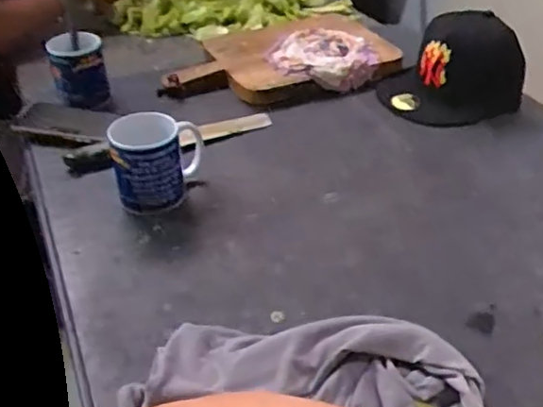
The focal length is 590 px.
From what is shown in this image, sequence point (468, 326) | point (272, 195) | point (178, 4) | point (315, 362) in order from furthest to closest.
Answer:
point (178, 4)
point (272, 195)
point (468, 326)
point (315, 362)

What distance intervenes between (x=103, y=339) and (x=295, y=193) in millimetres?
306

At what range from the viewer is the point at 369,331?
0.509m

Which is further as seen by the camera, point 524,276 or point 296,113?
point 296,113

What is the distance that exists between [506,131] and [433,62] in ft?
0.476

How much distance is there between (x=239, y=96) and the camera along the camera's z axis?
3.055ft

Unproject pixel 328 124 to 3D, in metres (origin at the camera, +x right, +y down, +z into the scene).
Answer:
(0.083, -0.116, 0.872)

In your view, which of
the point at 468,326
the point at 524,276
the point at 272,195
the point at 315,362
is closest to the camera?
the point at 315,362

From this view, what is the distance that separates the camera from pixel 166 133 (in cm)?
67.4

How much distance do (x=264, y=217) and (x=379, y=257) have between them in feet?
0.467

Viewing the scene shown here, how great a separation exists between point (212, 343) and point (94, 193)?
302 mm

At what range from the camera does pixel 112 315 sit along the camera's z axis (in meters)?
0.568

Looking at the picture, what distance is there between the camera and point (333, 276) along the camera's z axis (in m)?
0.636

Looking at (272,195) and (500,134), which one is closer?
(272,195)

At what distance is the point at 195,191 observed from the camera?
74.7cm

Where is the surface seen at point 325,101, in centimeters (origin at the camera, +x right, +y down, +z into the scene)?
(8.3, -15.8, 92.0)

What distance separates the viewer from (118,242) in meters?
0.669

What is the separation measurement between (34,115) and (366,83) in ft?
1.664

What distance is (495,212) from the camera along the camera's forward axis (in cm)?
72.3

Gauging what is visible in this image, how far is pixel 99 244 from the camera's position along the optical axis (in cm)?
66.7

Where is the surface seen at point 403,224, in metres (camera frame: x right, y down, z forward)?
(0.160, 0.025, 0.723)

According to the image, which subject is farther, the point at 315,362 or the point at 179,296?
the point at 179,296

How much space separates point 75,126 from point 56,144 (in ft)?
0.135
